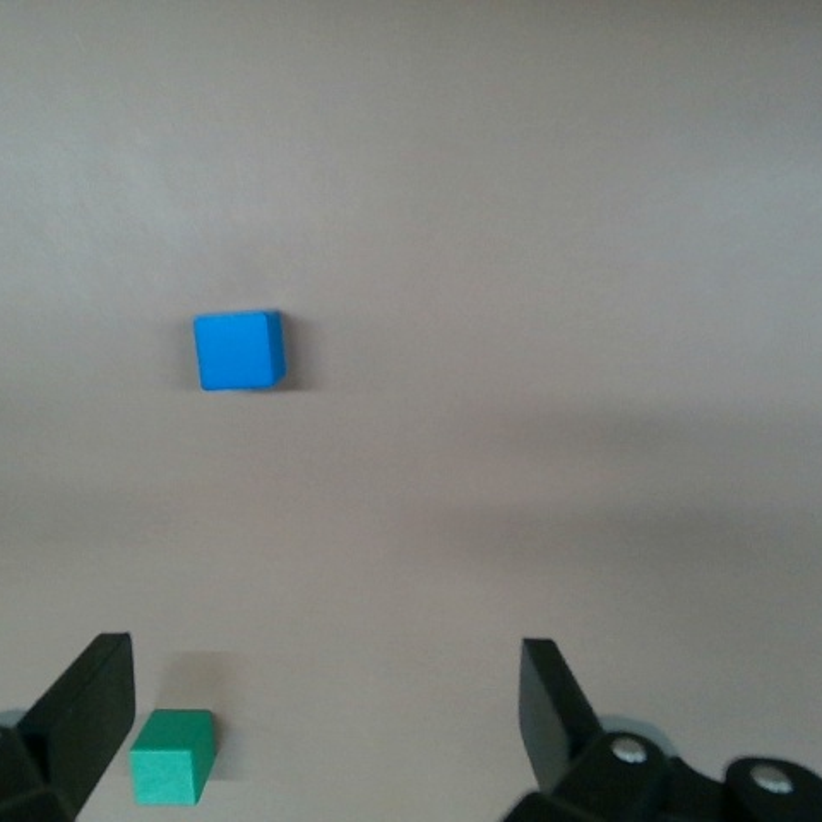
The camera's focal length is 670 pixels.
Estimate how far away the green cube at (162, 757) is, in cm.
53.1
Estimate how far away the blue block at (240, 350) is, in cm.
45.9
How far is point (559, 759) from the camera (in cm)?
11.9
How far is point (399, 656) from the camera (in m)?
0.532
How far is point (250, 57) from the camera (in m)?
0.453
